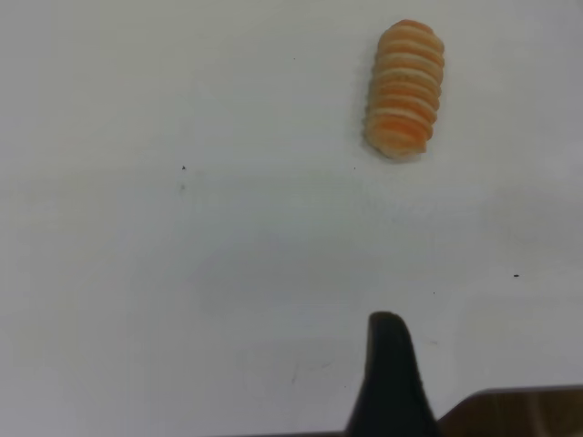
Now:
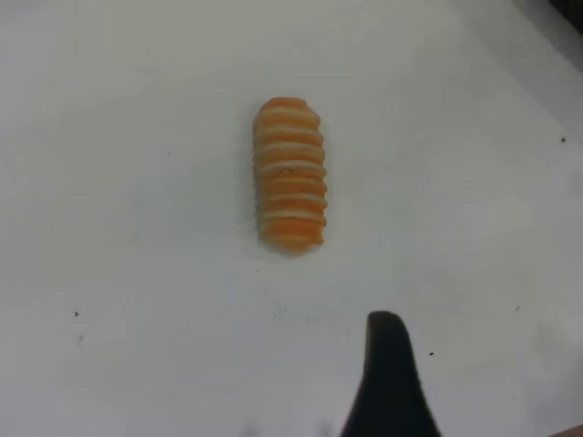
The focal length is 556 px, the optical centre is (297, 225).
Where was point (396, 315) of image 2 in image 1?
[487, 234]
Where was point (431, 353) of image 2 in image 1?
[516, 275]
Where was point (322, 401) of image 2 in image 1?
[395, 293]
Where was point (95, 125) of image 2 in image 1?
[235, 24]
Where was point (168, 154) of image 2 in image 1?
[294, 57]
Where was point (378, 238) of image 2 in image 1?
[481, 162]
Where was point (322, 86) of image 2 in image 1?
[451, 25]
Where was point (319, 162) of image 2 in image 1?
[436, 79]
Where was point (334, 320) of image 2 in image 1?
[422, 225]
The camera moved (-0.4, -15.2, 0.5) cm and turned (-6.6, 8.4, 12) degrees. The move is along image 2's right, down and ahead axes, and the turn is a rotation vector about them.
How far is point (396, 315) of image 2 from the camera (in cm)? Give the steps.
Match in image 1: (487, 234)
Lens distortion: small
With the camera's turn undone = (487, 234) rotated by (6.6, -8.4, -12) degrees = (393, 141)
Disparity in y = 141 − 315 = -174 px
Pixels from centre = 141 − 225 = -84 px
Depth = (focal length × move down − pixels from centre × move ahead) ÷ disparity = (556 × (-15.2) − (-84) × 0.5) ÷ (-174) = (-8451.2 − (-42)) ÷ (-174) = -8409.2 ÷ (-174) = 48.3 cm
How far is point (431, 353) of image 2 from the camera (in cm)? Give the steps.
Match in image 1: (516, 275)
Lens distortion: small
With the camera's turn undone = (516, 275) rotated by (6.6, -8.4, -12) degrees = (426, 174)
Disparity in y = 174 − 353 = -179 px
Pixels from centre = 174 − 225 = -51 px
Depth = (focal length × move down − pixels from centre × move ahead) ÷ disparity = (556 × (-15.2) − (-51) × 0.5) ÷ (-179) = (-8451.2 − (-25.5)) ÷ (-179) = -8425.7 ÷ (-179) = 47.1 cm
